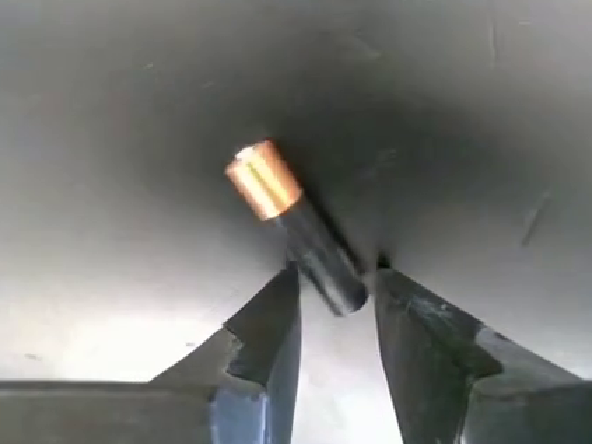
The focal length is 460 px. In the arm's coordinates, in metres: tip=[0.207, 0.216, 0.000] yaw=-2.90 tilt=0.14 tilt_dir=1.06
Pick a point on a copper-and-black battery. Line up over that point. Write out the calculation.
Copper-and-black battery: pixel (296, 231)
Going straight down, the gripper lands at: (334, 291)
Gap right in the image: about -0.009 m
Gap up in the image: about 0.017 m
Image right, in the arm's axes = (cos(yaw), sin(yaw)) = (cos(-2.90), sin(-2.90)) = (-0.971, -0.239)
Image up, in the arm's axes = (-sin(yaw), cos(yaw)) = (0.239, -0.971)
Move = gap right * image right + gap up * image up = -0.009 * (-0.971, -0.239) + 0.017 * (0.239, -0.971) = (0.013, -0.014) m
Goal = tip + move = (0.207, 0.216) + (0.013, -0.014) = (0.220, 0.202) m
Distance to move = sqrt(0.013^2 + (-0.014)^2) = 0.019 m
Lined up before the move (within 0.02 m)? 0.019 < 0.02, so yes
